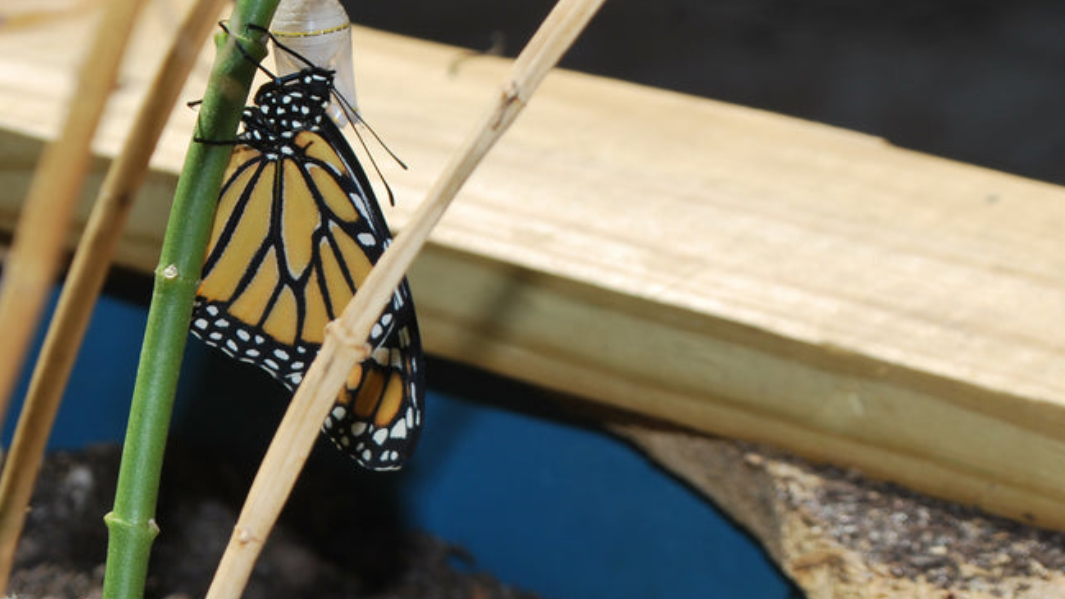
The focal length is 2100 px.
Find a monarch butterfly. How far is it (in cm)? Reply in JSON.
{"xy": [309, 268], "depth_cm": 35.0}
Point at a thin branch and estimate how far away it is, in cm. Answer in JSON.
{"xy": [419, 225], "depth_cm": 24.6}
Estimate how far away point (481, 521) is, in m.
0.44
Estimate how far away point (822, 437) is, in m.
0.38
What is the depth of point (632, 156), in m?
0.44
